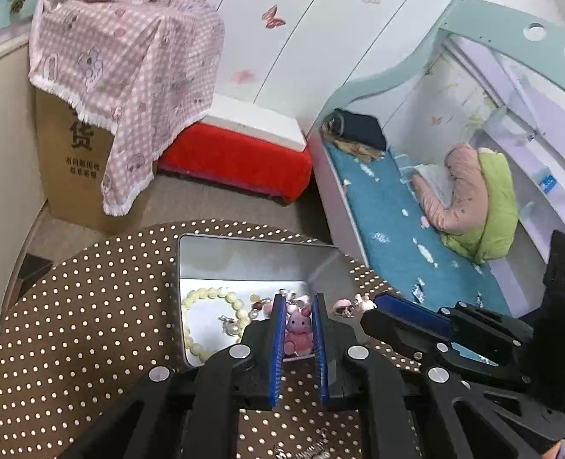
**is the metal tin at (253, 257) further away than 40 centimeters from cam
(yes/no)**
No.

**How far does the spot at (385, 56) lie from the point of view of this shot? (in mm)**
The camera is 1150 millimeters from the spot at (385, 56).

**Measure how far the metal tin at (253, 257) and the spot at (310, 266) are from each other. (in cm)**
They're about 6 centimeters apart.

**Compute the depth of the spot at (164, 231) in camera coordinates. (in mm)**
About 248 millimeters from the camera.

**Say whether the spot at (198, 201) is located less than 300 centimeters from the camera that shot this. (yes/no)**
Yes.

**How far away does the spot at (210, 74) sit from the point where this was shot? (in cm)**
Approximately 101 centimeters.

